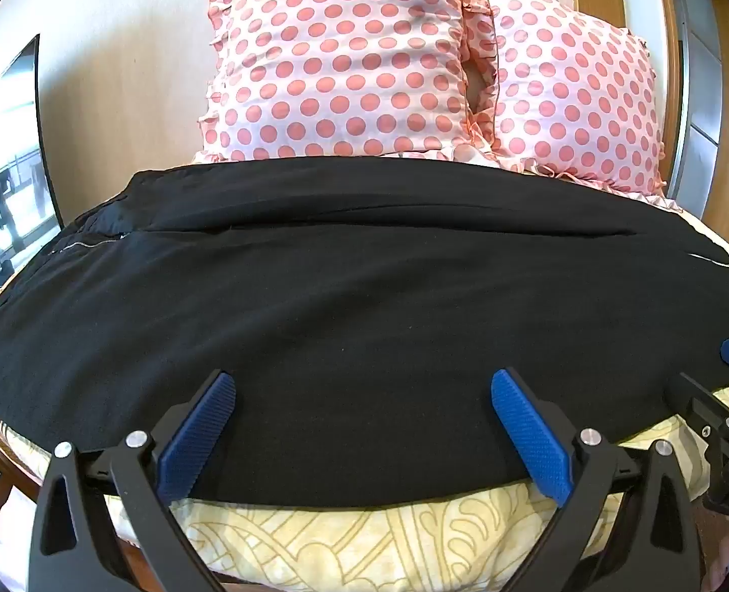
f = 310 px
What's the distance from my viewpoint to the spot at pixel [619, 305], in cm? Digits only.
15.0
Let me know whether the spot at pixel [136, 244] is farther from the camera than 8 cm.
Yes
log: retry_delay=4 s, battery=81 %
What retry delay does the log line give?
4 s
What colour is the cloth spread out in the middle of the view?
Black
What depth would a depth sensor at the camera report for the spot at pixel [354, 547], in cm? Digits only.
7.0
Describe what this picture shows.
A black cloth is spread over a bed with a patterned cover and polka dot pillows behind it, while dark gripper fingers with blue pads reach in from the bottom of the view.
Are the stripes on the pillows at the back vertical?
They have polka dots, not stripes.
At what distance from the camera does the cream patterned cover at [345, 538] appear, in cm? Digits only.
7.3
